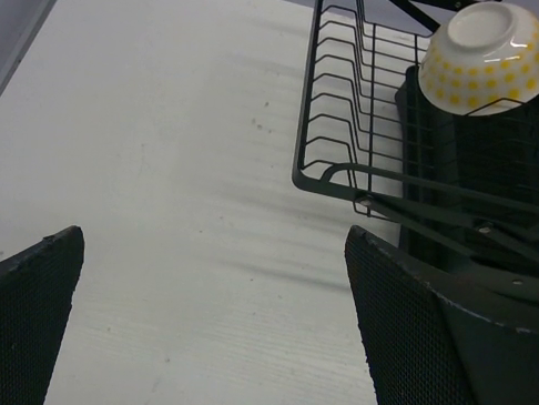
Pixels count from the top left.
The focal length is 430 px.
**Robot, how far forward along the approach axis is the yellow patterned bowl at 490,59 from your fingertips? Roughly is fine. Don't use digits.**
twenty-five centimetres

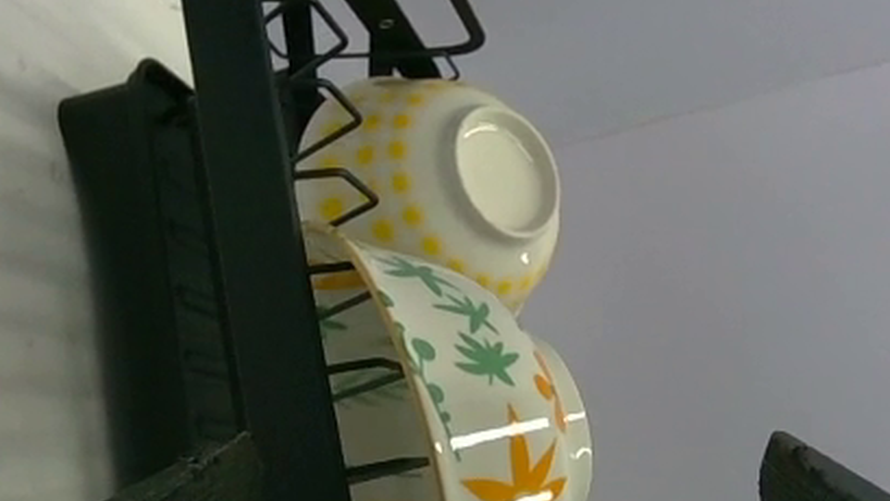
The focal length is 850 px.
**Robot, how far forward along the approach axis is the yellow patterned bowl at 462,173 from your fingertips? Roughly is fine. Don't use digits.**
seventeen centimetres

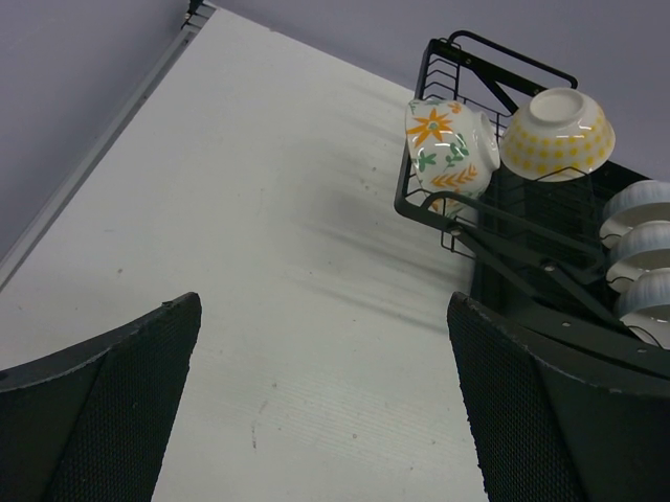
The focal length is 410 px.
**Robot, how far forward along the approach axis is the yellow patterned bowl at 559,138 from your fingertips? Roughly is fine. Don't use digits.**
twenty-nine centimetres

